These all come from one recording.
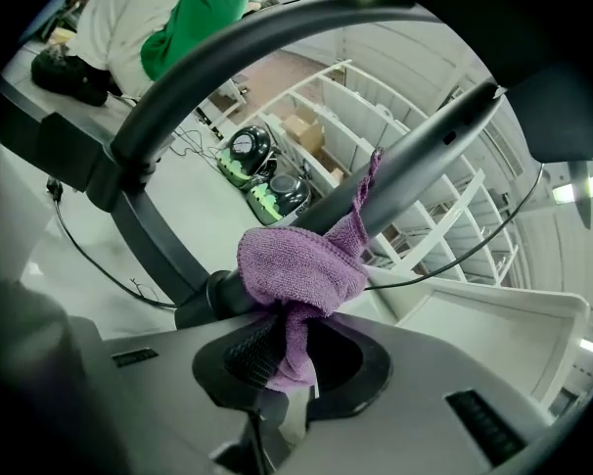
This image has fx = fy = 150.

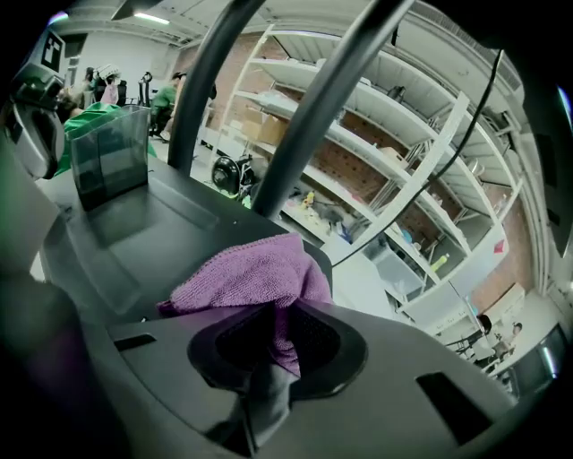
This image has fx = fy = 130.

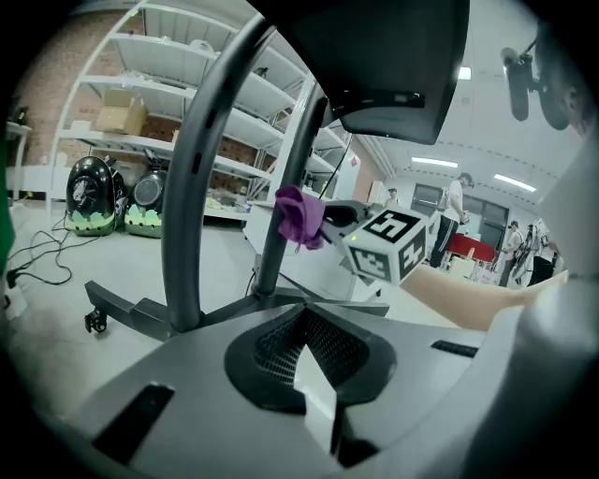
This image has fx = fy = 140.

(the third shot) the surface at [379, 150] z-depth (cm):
314
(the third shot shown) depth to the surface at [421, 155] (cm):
289
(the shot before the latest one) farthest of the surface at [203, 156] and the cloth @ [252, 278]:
surface at [203, 156]
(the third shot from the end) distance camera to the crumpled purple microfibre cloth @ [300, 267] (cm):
7
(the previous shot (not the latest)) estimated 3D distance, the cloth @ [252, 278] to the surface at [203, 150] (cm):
286
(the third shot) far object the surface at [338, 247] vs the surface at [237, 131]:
surface at [237, 131]
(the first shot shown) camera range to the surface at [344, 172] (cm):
164
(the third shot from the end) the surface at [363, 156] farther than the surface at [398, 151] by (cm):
106
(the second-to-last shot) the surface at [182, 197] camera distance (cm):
16
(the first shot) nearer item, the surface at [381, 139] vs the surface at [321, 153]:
surface at [381, 139]
